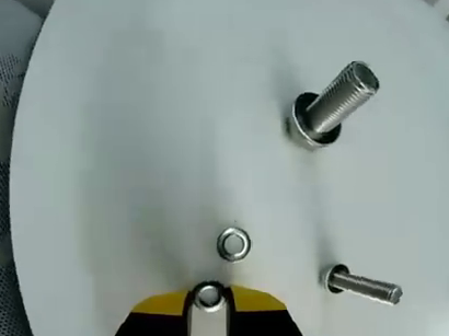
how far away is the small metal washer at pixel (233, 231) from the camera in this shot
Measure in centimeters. 13.2 centimeters
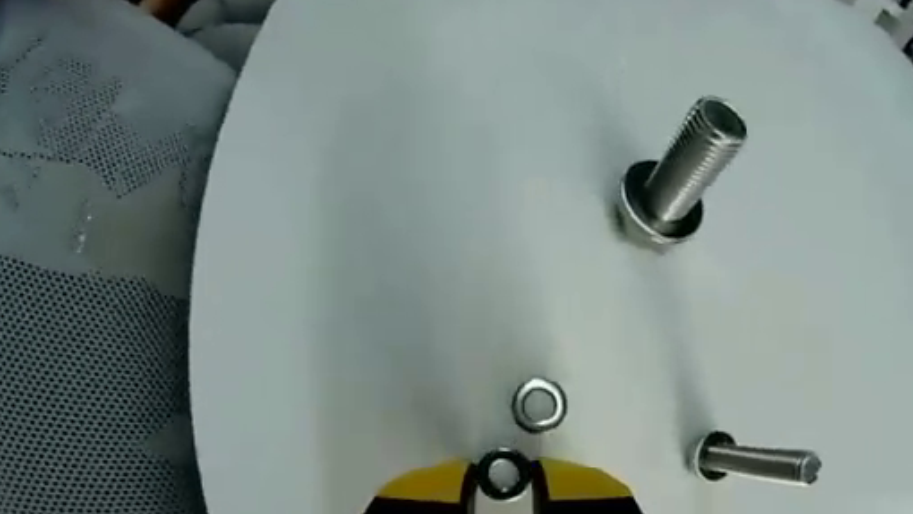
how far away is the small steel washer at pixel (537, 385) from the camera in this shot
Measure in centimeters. 13.3 centimeters
